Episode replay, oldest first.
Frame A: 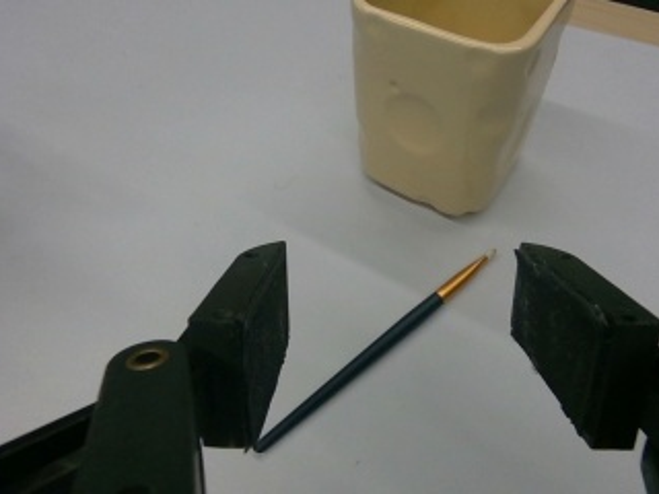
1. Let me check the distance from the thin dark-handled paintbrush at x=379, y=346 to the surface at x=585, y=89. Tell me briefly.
Close to 240 millimetres.
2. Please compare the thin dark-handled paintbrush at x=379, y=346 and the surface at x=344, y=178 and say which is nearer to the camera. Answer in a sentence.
The thin dark-handled paintbrush at x=379, y=346 is closest.
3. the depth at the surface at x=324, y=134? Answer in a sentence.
I'd estimate 297 millimetres.
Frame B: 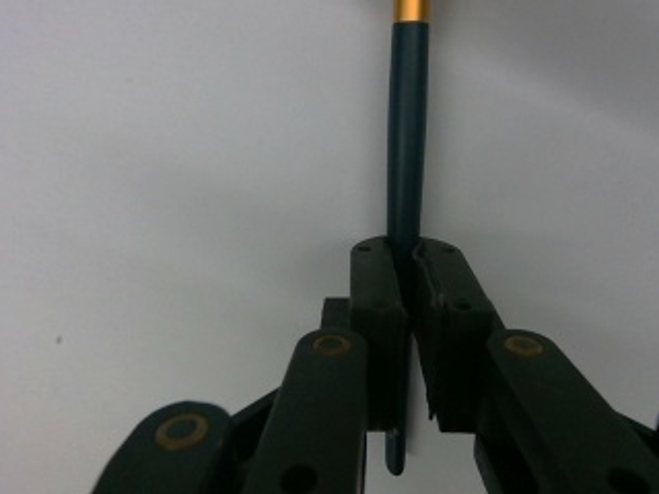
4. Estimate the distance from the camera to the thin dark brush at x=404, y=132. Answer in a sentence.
The camera is 83 millimetres from the thin dark brush at x=404, y=132.
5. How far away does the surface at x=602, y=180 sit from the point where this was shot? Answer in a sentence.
The depth is 98 millimetres.
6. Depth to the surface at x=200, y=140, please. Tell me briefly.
108 millimetres.
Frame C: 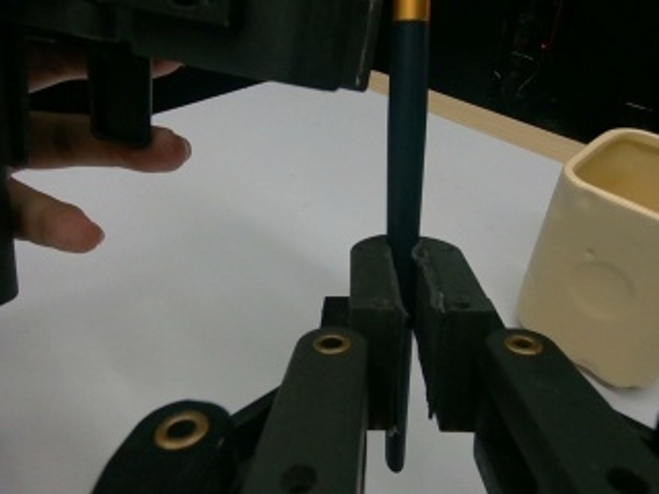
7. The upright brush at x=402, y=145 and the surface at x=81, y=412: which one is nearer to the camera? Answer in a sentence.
It's the upright brush at x=402, y=145.
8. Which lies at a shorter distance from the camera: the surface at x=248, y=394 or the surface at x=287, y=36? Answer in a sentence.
It's the surface at x=287, y=36.
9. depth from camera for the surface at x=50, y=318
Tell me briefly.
Depth: 291 millimetres.
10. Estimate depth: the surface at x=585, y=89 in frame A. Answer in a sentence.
The camera is 300 millimetres from the surface at x=585, y=89 in frame A.
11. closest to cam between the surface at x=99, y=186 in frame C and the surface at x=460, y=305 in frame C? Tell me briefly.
Closer: the surface at x=460, y=305 in frame C
